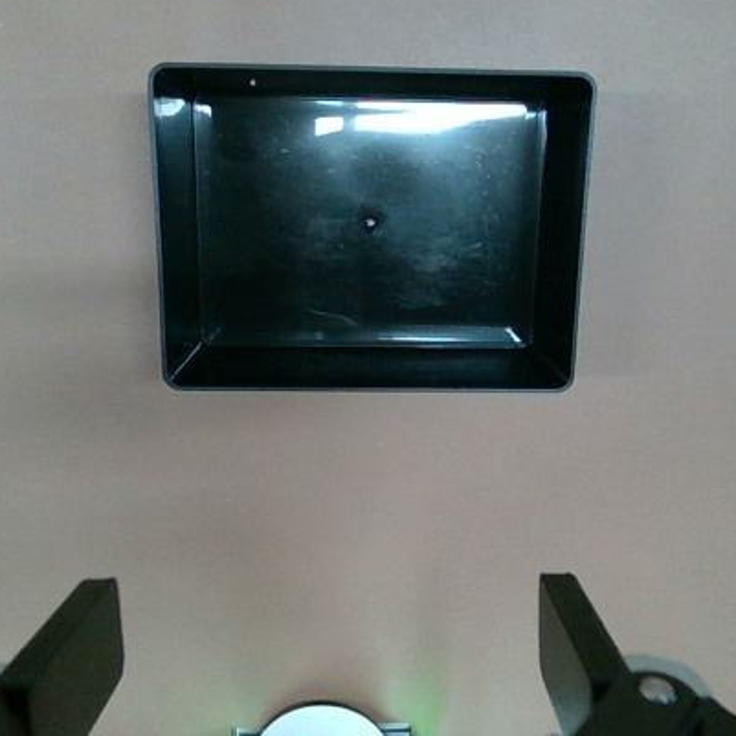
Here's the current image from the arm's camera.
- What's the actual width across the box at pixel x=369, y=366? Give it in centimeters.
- Looks like 33.4 cm.
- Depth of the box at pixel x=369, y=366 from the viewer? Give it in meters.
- I'd say 0.602 m.
